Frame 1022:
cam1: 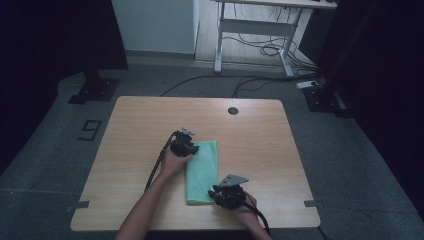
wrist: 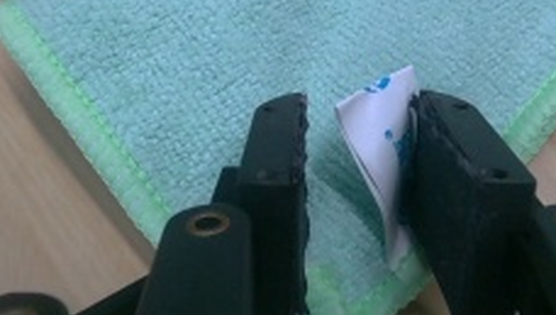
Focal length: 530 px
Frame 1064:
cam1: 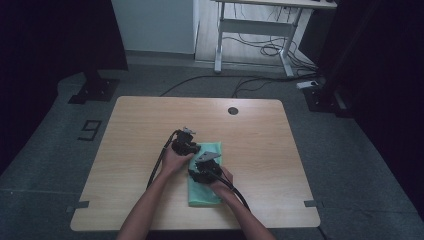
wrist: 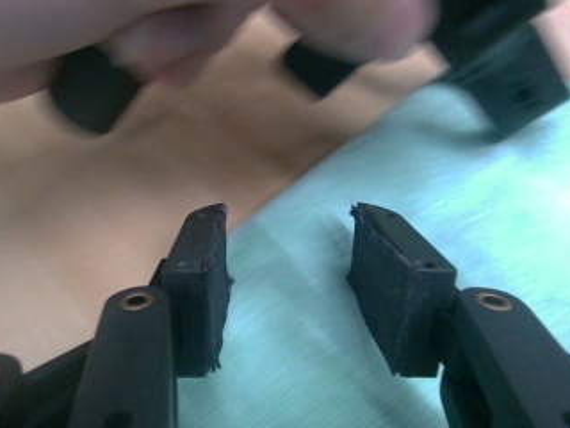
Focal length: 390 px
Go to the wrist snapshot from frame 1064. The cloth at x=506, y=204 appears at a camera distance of 123 millimeters.
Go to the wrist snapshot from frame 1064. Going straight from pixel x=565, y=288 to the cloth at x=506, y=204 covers 28 millimeters.
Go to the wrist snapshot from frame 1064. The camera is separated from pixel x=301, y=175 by 134 millimeters.
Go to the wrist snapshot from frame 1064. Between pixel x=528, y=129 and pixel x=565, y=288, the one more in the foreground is pixel x=565, y=288.
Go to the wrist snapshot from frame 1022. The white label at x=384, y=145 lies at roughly 91 millimeters from the camera.
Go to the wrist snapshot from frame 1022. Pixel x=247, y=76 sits 111 millimeters from the camera.
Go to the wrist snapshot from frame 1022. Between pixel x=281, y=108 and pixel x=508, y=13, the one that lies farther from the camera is pixel x=508, y=13.
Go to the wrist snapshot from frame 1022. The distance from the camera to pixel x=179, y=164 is 102 millimeters.
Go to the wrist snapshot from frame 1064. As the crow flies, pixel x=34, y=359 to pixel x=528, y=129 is 167 millimeters.
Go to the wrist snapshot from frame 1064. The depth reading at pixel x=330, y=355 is 95 millimeters.
